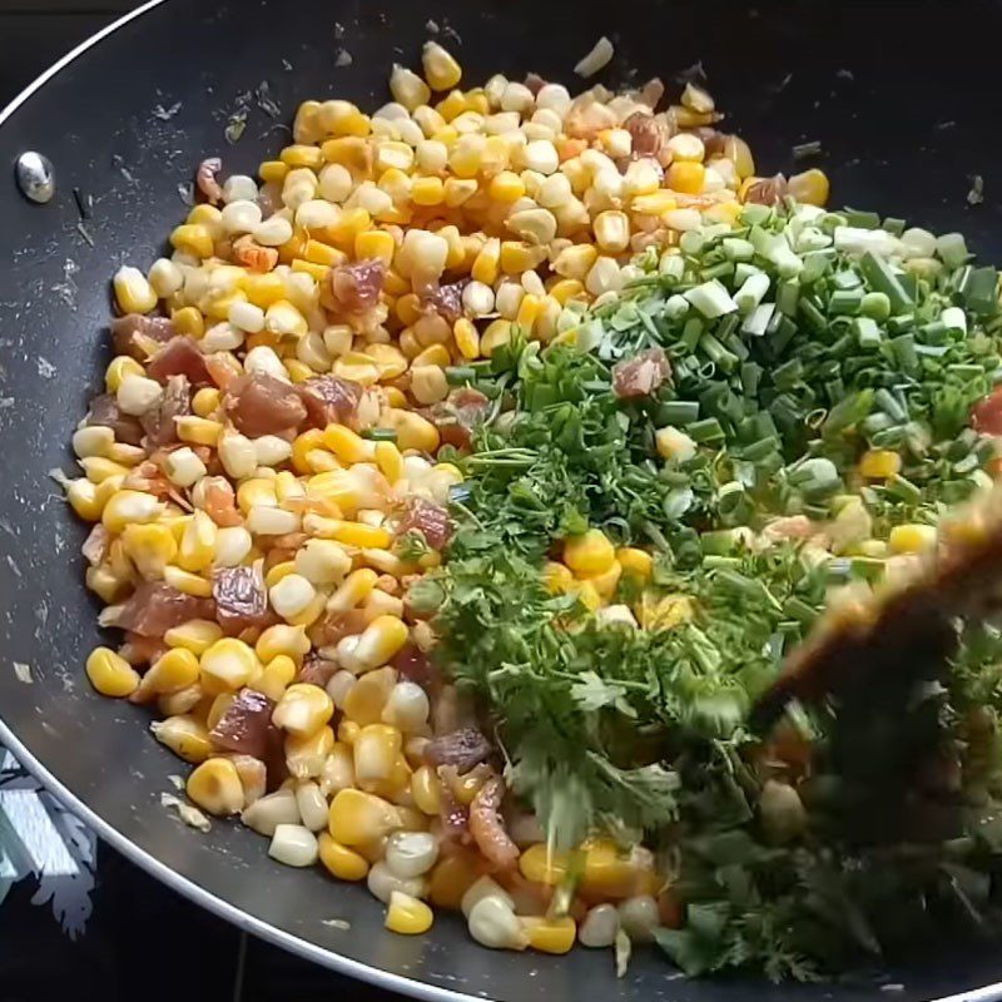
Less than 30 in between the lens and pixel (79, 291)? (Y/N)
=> Y
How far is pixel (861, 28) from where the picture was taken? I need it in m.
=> Approx. 0.401 m
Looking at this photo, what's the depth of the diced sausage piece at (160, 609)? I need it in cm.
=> Approx. 34.1 cm
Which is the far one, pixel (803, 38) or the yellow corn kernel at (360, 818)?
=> Pixel (803, 38)
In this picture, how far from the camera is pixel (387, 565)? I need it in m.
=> Approx. 0.346 m
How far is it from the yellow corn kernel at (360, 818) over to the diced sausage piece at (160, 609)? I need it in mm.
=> Approx. 51 mm
